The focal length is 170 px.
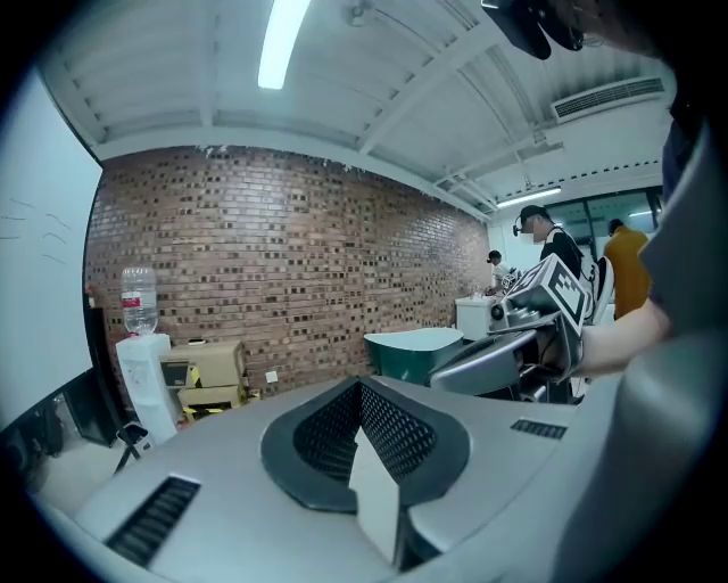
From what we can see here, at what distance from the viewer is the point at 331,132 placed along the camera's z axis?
1591mm

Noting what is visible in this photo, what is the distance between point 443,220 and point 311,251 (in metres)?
2.333

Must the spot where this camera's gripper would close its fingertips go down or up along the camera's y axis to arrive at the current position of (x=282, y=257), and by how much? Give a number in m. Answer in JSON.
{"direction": "up", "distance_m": 0.317}

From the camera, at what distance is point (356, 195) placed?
1.764 m

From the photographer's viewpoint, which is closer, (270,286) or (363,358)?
(270,286)

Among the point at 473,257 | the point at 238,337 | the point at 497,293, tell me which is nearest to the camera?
the point at 238,337

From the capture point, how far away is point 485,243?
3.639 meters

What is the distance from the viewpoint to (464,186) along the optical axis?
97.53 inches

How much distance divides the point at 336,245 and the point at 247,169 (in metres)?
1.102

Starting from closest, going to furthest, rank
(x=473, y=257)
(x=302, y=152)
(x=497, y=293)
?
(x=302, y=152) < (x=497, y=293) < (x=473, y=257)

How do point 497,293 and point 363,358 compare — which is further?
point 497,293

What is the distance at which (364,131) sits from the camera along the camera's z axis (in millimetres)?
1624

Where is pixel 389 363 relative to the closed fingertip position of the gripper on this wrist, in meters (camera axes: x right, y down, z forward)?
(0.269, 0.607, 1.315)

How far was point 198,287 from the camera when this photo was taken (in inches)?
40.62

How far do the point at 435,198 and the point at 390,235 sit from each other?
1.378 m

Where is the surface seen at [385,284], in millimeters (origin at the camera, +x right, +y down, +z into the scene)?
(307, -55, 1931)

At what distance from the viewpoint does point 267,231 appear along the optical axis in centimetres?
131.4

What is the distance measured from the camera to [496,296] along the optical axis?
229.0 centimetres

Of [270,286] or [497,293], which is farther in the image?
[497,293]

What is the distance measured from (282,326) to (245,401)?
65.7cm

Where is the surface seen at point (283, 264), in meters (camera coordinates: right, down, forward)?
(-0.630, -0.205, 1.386)

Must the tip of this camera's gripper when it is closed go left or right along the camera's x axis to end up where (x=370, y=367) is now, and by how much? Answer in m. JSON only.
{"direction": "right", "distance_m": 0.128}

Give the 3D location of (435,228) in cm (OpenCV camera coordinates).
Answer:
(120.8, -95.2, 247.8)

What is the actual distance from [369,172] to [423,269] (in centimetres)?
145.2

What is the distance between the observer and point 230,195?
1136 millimetres

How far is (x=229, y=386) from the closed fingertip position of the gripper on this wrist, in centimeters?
124.0

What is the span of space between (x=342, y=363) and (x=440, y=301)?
173.2cm
